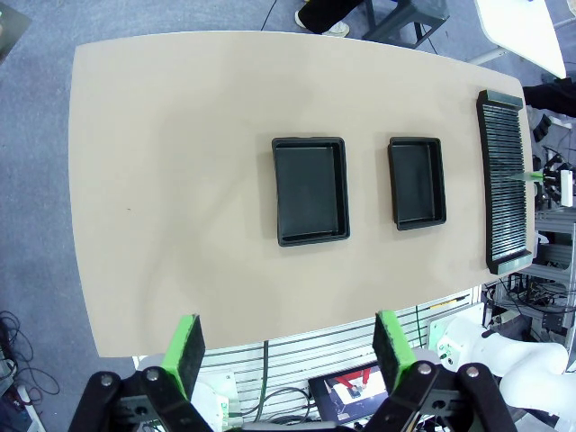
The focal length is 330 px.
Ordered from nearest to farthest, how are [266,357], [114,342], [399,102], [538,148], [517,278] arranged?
[114,342], [399,102], [266,357], [517,278], [538,148]

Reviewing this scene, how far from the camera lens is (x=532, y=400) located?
487 millimetres

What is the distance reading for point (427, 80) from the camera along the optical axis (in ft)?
2.181

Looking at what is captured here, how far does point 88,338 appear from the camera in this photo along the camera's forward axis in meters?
1.298

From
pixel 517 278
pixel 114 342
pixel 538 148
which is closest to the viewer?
pixel 114 342

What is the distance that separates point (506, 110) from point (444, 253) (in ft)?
1.486

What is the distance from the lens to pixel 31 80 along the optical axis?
109.6 cm

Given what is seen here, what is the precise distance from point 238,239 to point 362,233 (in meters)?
0.248

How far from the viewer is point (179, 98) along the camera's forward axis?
524 millimetres

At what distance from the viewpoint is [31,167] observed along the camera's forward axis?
116.0 centimetres

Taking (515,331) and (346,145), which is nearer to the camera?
(346,145)

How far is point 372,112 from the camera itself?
2.062 ft

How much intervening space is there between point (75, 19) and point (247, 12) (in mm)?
886

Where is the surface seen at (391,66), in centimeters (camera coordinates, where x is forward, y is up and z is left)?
(63.6, 34.0, -22.9)

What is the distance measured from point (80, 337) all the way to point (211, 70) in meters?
1.429

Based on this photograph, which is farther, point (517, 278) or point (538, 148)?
point (538, 148)

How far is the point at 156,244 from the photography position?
53.3 cm

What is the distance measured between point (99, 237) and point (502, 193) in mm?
937

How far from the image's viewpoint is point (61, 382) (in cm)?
125.7

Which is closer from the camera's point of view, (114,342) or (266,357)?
(114,342)

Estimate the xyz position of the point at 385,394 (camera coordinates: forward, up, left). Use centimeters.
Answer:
(74.5, -46.2, -25.7)

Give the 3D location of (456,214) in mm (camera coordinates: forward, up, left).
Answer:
(711, 13, -406)

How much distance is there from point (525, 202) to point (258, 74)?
80.3 centimetres
